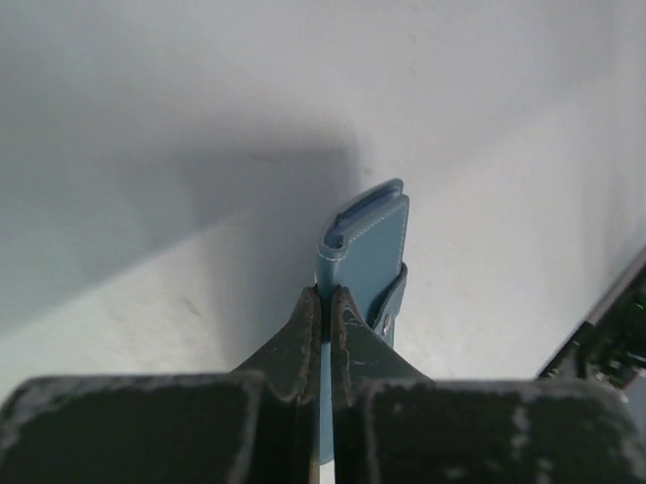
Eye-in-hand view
pixel (249, 155) distance from viewpoint: 17.8 centimetres.
distance from camera to pixel (270, 168): 18.4 centimetres.
depth reading for pixel (579, 229): 37.0 centimetres.
deeper of pixel (489, 250) and pixel (391, 70): Pixel (489, 250).
Euclidean pixel (391, 70)–pixel (313, 28): 4.8 centimetres.
pixel (313, 28) z-depth: 18.3 centimetres.
pixel (374, 328) depth: 17.6 centimetres.
